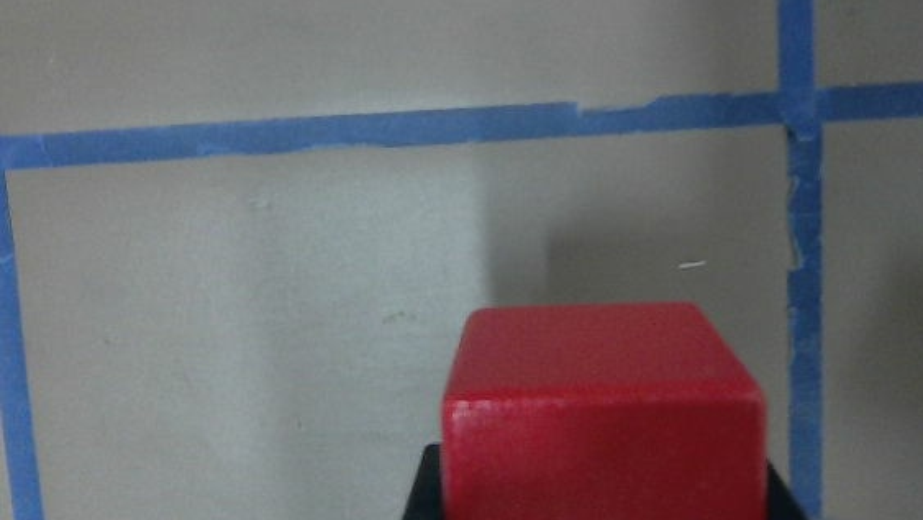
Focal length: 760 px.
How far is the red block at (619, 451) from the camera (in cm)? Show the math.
True size ≈ 5.2 cm
Opposite edges: (443, 451), (764, 451)
Size in pixels = 764 − 443 = 321 px
Distance from the camera = focal length × true size / size in pixels = 760 × 5.2 / 321 = 12.3 cm
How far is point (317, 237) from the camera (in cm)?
22.5
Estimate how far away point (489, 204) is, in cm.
22.2
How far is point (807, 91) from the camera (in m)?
0.21
